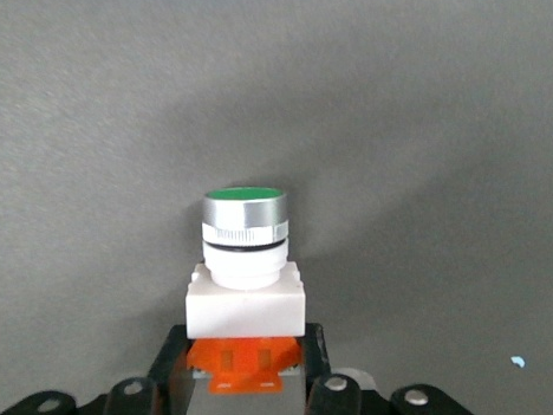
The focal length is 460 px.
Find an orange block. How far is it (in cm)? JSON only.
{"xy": [242, 364], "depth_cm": 14.7}
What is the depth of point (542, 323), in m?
0.188
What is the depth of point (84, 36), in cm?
15.0
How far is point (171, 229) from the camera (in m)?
0.165
